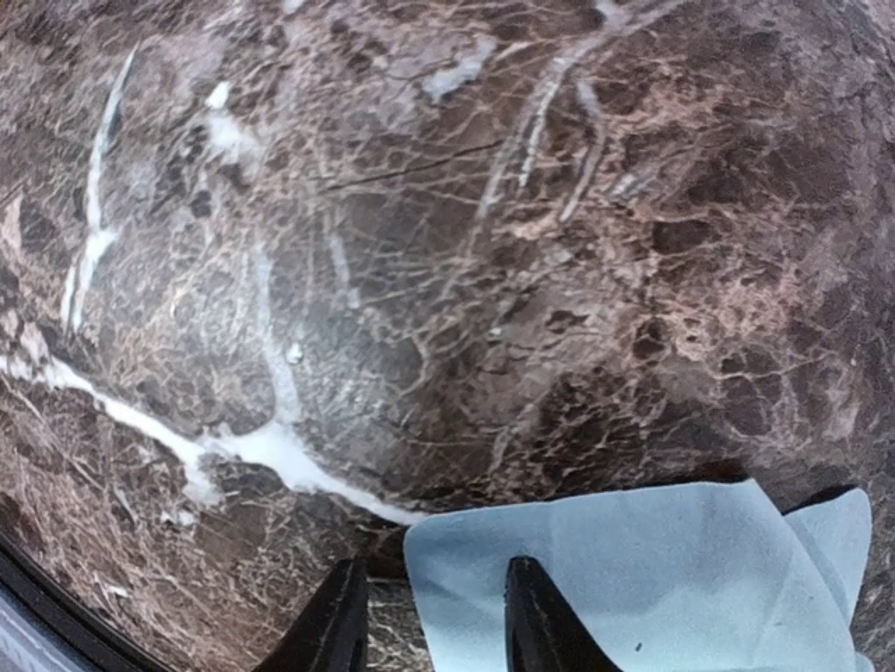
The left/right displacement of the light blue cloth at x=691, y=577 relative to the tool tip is 55 millimeters to the right.
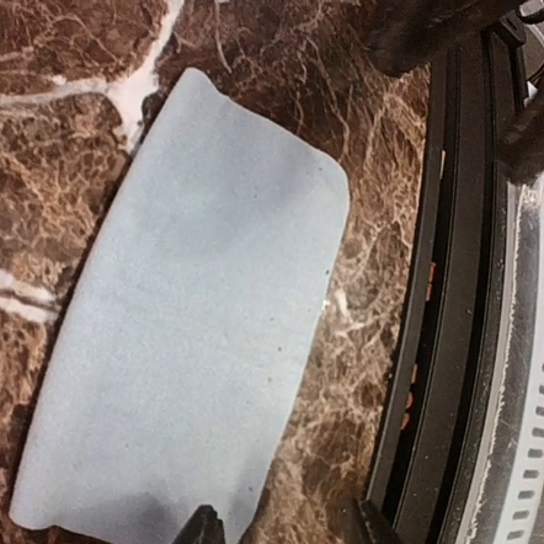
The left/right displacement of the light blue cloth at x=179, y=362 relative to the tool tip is 29 millimeters to the left.
